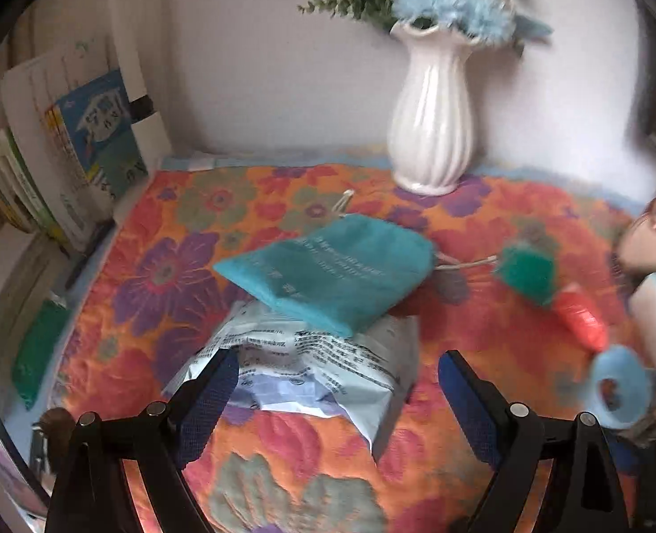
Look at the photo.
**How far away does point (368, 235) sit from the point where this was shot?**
Around 20.0 cm

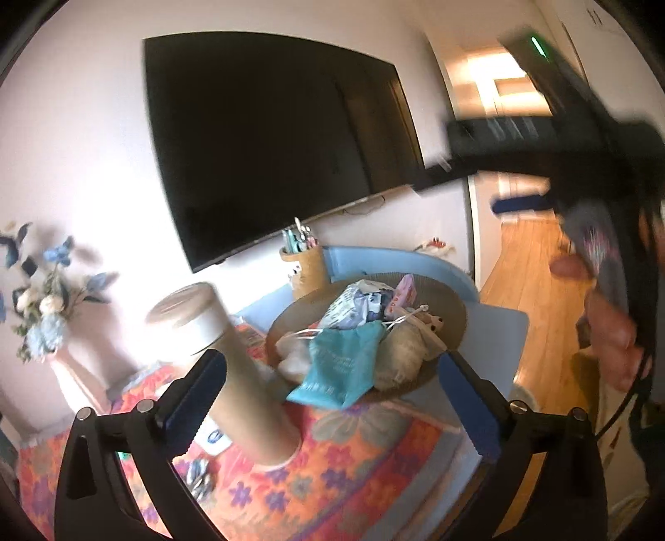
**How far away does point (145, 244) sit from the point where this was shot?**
Around 44.6 cm

